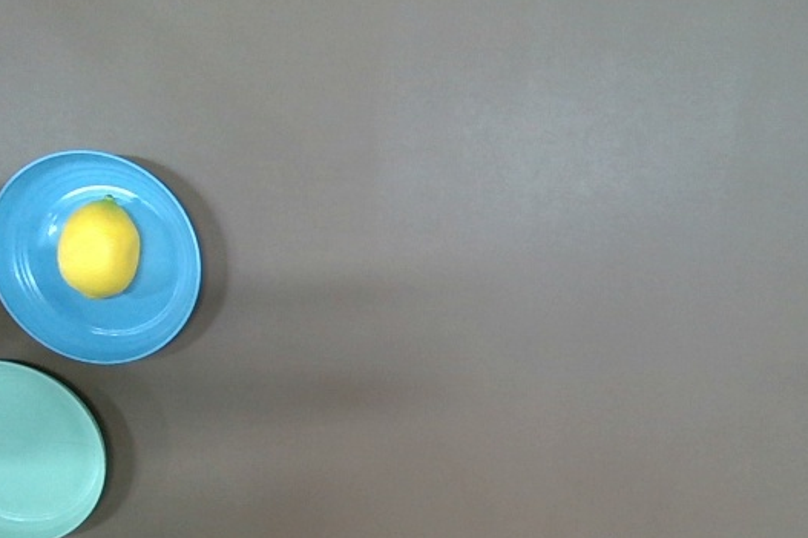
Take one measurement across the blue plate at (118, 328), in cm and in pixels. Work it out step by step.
Real size ≈ 19.9 cm
Opposite edges: (93, 152), (93, 362)
Apparent size = 362 - 152 = 210 px
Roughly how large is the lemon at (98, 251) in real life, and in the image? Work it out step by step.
Real size ≈ 7.8 cm
Opposite edges: (78, 210), (119, 292)
Apparent size = √((119 - 78)² + (292 - 210)²) = 92 px
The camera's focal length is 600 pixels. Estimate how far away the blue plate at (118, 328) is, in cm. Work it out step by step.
Depth = focal length × real size / apparent size = 600 × 19.9 / 210 = 56.9 cm
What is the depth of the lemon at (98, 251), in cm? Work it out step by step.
Depth = focal length × real size / apparent size = 600 × 7.8 / 92 = 50.9 cm
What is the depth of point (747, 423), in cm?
60.5
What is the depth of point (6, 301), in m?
0.563
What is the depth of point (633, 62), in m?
0.540
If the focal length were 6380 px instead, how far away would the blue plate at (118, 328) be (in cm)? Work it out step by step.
Depth = focal length × real size / apparent size = 6380 × 19.9 / 210 = 604.6 cm
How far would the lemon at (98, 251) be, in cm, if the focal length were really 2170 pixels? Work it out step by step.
Depth = focal length × real size / apparent size = 2170 × 7.8 / 92 = 184.0 cm
